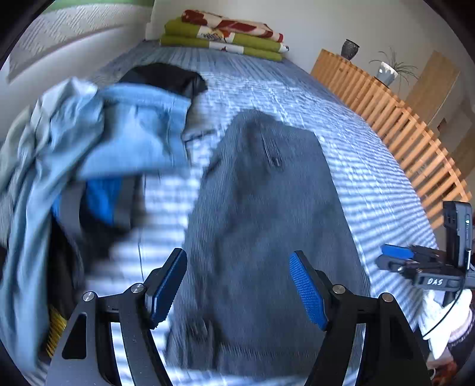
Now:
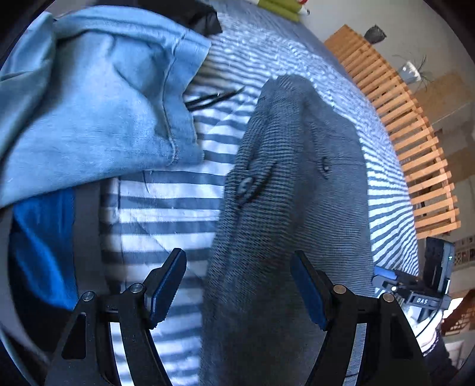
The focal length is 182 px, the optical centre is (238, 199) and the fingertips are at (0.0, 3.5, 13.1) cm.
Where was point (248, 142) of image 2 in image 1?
[214, 156]
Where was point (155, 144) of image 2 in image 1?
[163, 158]
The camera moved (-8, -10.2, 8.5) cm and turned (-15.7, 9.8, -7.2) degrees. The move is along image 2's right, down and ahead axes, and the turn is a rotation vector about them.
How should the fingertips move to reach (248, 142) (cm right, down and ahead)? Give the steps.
In image 1: (214, 156)
Lens distortion: small
Without the rotation = (214, 156) rotated by (15.7, -9.8, 7.2) degrees = (186, 90)
Disparity in x = 186 - 248 = -62 px
Pixels from centre = 186 - 238 = -52 px
Depth = (focal length * move right - pixels from centre * move ahead) / disparity = (182 * (-8) - (-52) * 8.5) / (-62) = (-1456 - (-442)) / (-62) = -1014 / (-62) = 16.4 cm
Right of the camera ~ 1.0 cm
Down from the camera ~ -5.3 cm
Offset = (right, down, depth) - fingertips = (1.0, -5.3, 16.4) - (0.0, 3.5, 13.1) = (1.0, -8.8, 3.3) cm
Between the fingers? no
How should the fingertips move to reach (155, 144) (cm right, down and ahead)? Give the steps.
In image 1: (163, 158)
Lens distortion: too large to triangulate
Depth by eye ~ 11.5 cm
Right of the camera ~ -5.9 cm
Down from the camera ~ -3.8 cm
Offset = (right, down, depth) - fingertips = (-5.9, -3.8, 11.5) - (0.0, 3.5, 13.1) = (-5.9, -7.3, -1.6) cm
Between the fingers? no
